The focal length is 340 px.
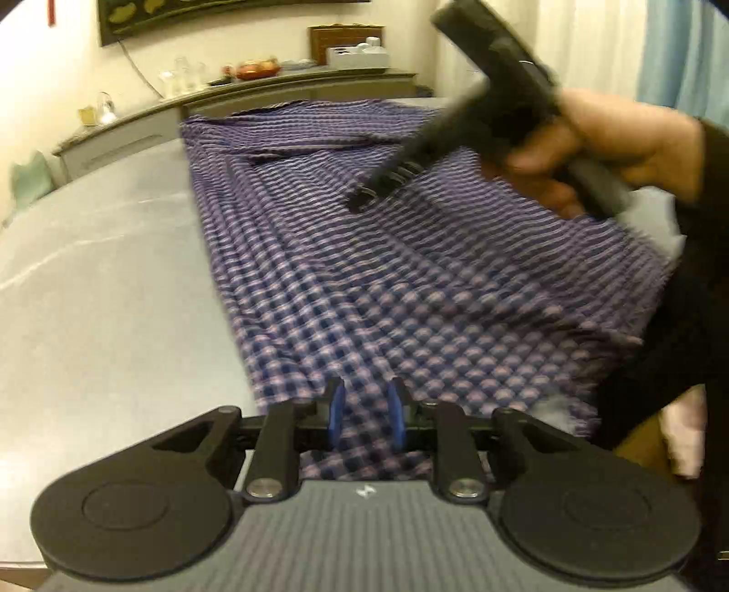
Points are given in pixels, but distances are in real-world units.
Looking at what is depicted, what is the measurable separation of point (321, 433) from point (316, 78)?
1.684 meters

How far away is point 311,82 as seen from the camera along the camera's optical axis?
1337 millimetres

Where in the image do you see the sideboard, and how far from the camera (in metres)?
[274, 98], 1.291 metres

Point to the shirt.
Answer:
[410, 283]

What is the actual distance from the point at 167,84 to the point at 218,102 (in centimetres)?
29.4

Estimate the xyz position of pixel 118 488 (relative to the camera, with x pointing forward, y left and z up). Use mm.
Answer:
(51, 54, -39)

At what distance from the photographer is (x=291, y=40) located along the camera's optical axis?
1393 mm

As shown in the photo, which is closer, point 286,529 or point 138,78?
point 286,529

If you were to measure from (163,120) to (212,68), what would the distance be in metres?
0.471

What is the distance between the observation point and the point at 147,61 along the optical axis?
3.562 feet

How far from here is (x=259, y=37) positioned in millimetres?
1301

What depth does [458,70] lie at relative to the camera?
5.358 ft

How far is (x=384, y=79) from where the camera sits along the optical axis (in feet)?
4.811

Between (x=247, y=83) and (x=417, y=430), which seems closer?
(x=417, y=430)

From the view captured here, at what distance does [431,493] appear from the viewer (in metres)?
0.061

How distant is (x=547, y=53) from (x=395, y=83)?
36.67 inches

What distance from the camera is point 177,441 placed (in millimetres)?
76

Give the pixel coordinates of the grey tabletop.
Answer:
[105, 310]

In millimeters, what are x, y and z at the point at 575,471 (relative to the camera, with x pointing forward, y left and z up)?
(61, -47, -37)

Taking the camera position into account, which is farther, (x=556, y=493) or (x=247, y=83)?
(x=247, y=83)
